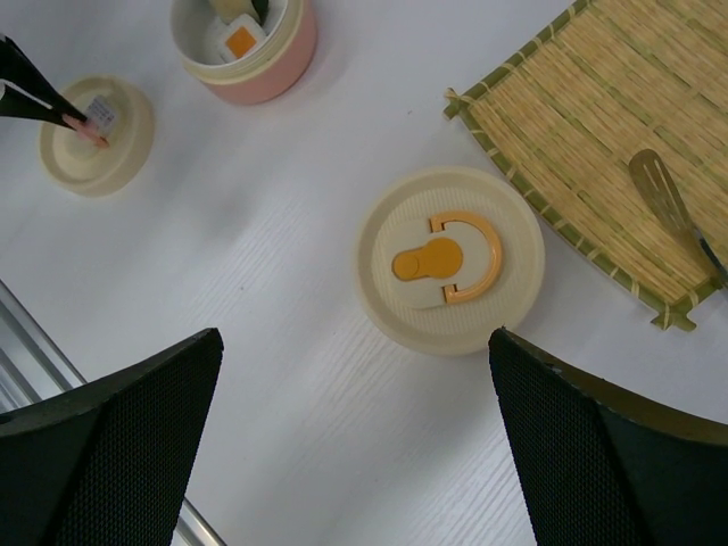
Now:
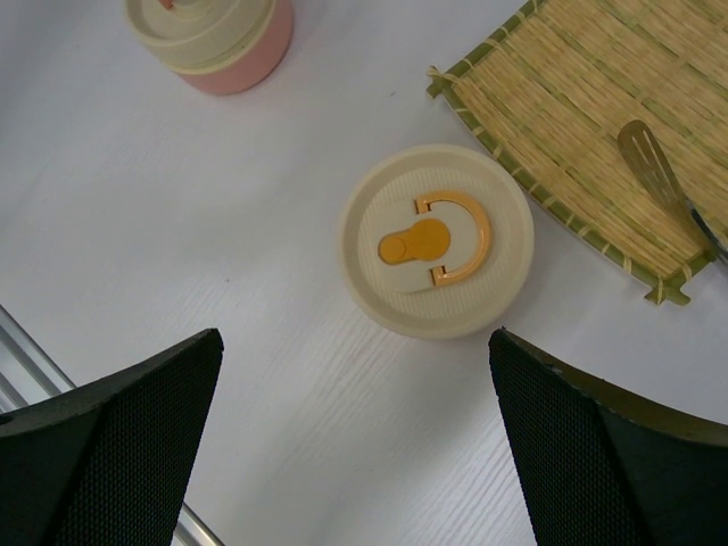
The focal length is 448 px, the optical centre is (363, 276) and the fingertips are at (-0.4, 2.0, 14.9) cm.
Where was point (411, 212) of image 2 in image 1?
[425, 231]
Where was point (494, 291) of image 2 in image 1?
[503, 311]
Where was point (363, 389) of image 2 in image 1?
[371, 400]
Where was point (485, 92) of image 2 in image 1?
[500, 115]
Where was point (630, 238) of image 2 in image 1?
[639, 263]
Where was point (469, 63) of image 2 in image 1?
[486, 85]
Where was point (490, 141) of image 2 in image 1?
[504, 163]
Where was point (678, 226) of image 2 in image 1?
[686, 253]
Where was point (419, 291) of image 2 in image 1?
[430, 308]
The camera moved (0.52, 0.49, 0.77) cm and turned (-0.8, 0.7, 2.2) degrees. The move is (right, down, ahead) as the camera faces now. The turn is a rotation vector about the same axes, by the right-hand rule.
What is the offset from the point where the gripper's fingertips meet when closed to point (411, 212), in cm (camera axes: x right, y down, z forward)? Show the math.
In image 1: (425, 231)
Lens distortion: small, but the parallax is too slight for a reliable depth
Depth by eye ~ 26.4 cm
Right of the camera = (x - centre x) * depth / focal length = (411 - 363) * 26.4 / 448 = 2.8 cm
Down from the camera = (y - centre y) * depth / focal length = (212 - 276) * 26.4 / 448 = -3.8 cm
From the fingertips = (right, down, depth) - fingertips = (2.8, -3.8, 26.4) - (-0.4, 2.0, 14.9) = (3.2, -5.8, 11.5) cm
Between the fingers? no
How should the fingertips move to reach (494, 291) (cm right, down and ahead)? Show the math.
In image 1: (503, 311)
Lens distortion: small
Without the rotation = (503, 311) rotated by (0.8, -0.7, -2.2) degrees = (498, 299)
Parallax in y = 299 - 291 = 8 px, too small to triangulate
Depth by eye ~ 25.0 cm
Right of the camera = (x - centre x) * depth / focal length = (494 - 363) * 25.0 / 448 = 7.3 cm
Down from the camera = (y - centre y) * depth / focal length = (291 - 276) * 25.0 / 448 = 0.8 cm
From the fingertips = (right, down, depth) - fingertips = (7.3, 0.8, 25.0) - (-0.4, 2.0, 14.9) = (7.7, -1.2, 10.1) cm
Between the fingers? no
